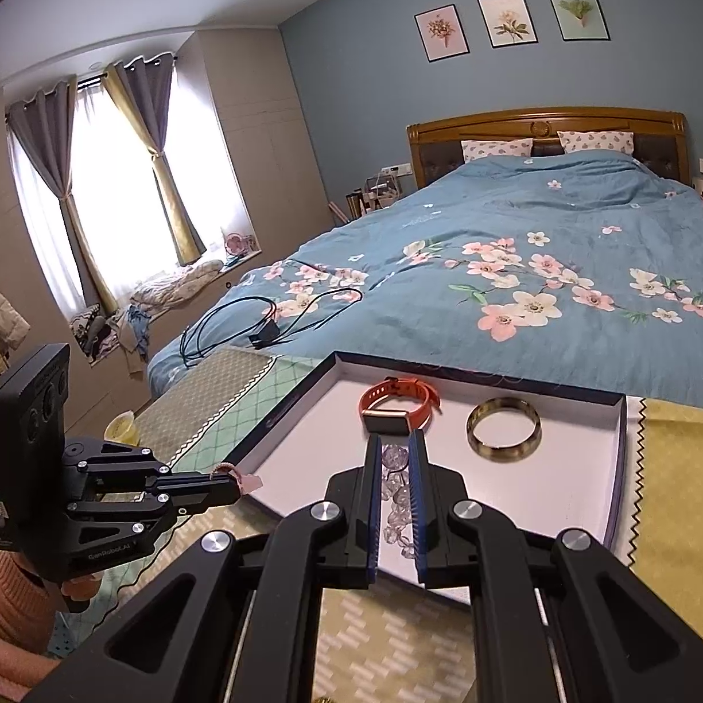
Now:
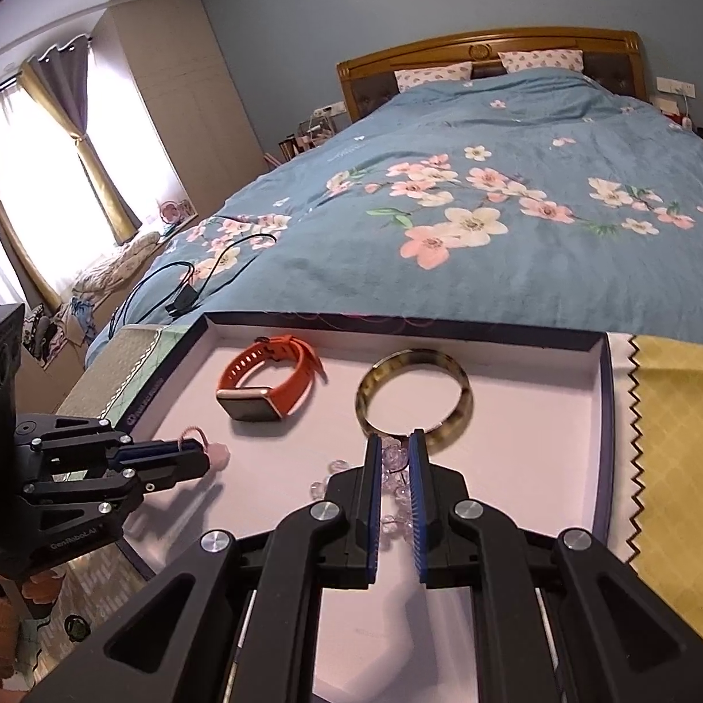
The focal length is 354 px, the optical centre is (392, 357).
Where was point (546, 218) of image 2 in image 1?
[592, 306]
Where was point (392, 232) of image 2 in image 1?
[471, 306]
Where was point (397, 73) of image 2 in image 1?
[464, 143]
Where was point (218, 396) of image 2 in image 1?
[363, 414]
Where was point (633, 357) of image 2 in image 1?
[642, 411]
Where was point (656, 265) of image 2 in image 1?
[675, 350]
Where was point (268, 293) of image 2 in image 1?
[363, 342]
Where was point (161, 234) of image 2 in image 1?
[224, 263]
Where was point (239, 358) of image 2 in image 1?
[372, 390]
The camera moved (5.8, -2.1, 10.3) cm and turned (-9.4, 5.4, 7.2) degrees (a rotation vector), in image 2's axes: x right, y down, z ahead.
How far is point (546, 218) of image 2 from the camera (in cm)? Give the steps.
Match in image 1: (592, 306)
Lens distortion: too large to triangulate
Depth ≈ 43.2 cm
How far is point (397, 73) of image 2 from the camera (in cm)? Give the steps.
Match in image 1: (464, 143)
Lens distortion: too large to triangulate
Depth ≈ 152.4 cm
